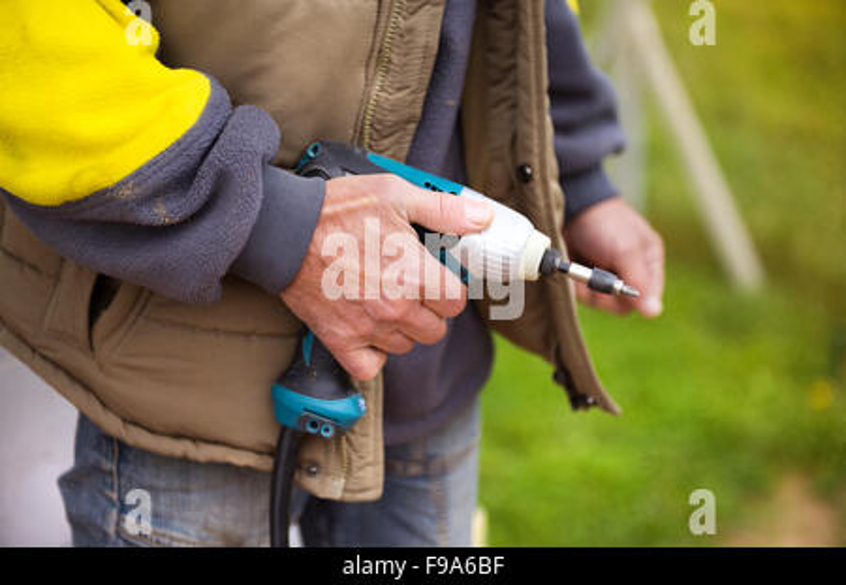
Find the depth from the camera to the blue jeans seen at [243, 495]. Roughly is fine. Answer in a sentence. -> The depth of the blue jeans seen at [243, 495] is 80 cm.
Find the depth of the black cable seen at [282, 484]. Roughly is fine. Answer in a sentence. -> The depth of the black cable seen at [282, 484] is 77 cm.
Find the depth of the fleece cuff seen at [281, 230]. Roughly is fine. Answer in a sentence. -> The depth of the fleece cuff seen at [281, 230] is 69 cm.
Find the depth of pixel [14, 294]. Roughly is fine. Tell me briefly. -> The depth of pixel [14, 294] is 78 cm.
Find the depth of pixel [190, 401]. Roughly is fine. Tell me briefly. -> The depth of pixel [190, 401] is 76 cm.
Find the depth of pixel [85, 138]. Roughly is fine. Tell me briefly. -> The depth of pixel [85, 138] is 66 cm.
